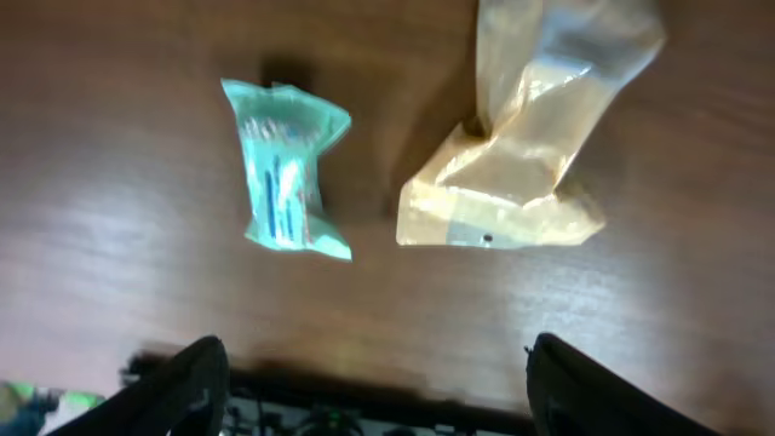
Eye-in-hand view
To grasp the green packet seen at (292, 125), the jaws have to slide left.
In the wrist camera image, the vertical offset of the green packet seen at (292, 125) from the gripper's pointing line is 1.7 centimetres up.
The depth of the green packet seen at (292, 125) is 24.3 centimetres.
